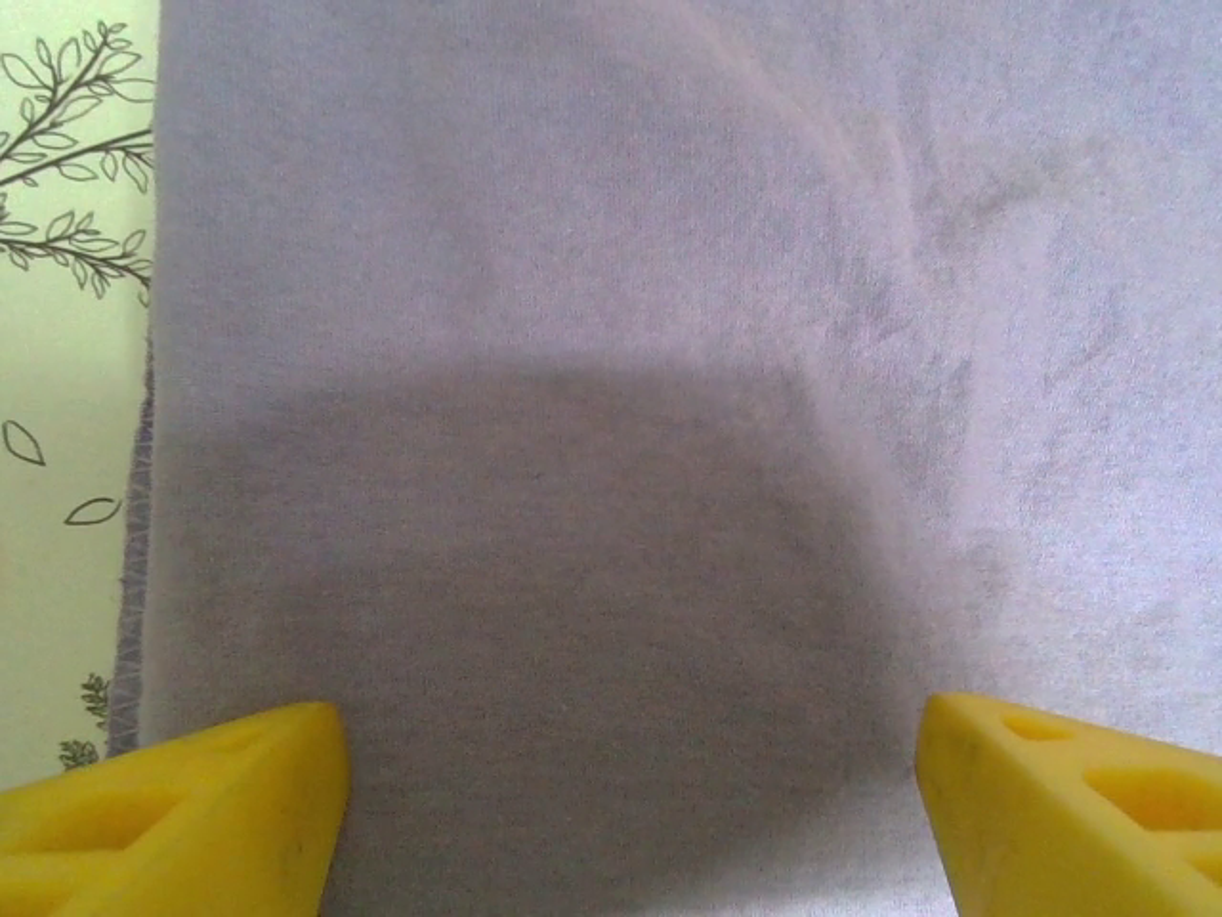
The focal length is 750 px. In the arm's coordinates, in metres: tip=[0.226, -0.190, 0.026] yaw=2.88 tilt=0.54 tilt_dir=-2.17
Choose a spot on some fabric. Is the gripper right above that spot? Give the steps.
Fabric: at (631, 381)
Going straight down, the gripper lands at: (612, 703)
Gap right in the image ≈ 0.003 m
Gap up in the image ≈ 0.046 m
Image right, in the arm's axes = (cos(yaw), sin(yaw)) = (cos(2.88), sin(2.88)) = (-0.966, 0.259)
Image up, in the arm's axes = (-sin(yaw), cos(yaw)) = (-0.259, -0.966)
Move = gap right * image right + gap up * image up = 0.003 * (-0.966, 0.259) + 0.046 * (-0.259, -0.966) = (-0.015, -0.044) m
Goal = tip + move = (0.226, -0.190) + (-0.015, -0.044) = (0.211, -0.234) m
Length of the move = sqrt((-0.015)^2 + (-0.044)^2) = 0.046 m
Lined up (within 0.02 m)? 0.046 >= 0.02, so no
